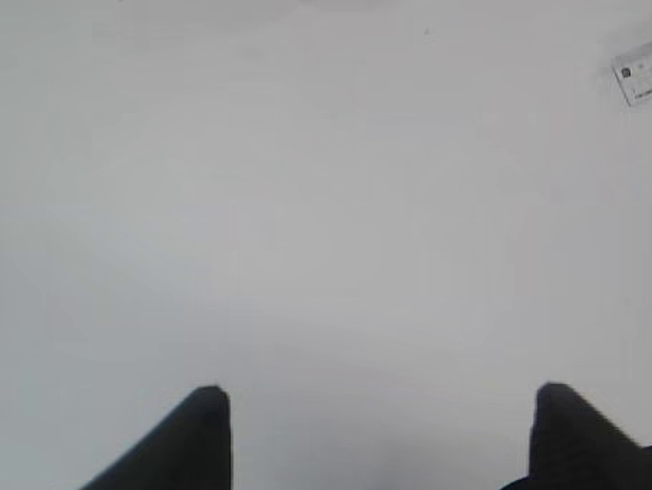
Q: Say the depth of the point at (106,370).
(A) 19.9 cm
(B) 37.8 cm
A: (B)
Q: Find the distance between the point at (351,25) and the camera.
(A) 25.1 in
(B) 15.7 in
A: (B)
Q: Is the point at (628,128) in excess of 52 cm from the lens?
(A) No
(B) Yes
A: (A)
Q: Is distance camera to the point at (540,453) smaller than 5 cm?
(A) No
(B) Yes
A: (A)
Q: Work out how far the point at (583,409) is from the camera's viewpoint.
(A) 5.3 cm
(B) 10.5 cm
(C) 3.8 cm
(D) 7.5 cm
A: (B)
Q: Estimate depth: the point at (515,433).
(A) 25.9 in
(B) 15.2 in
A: (B)
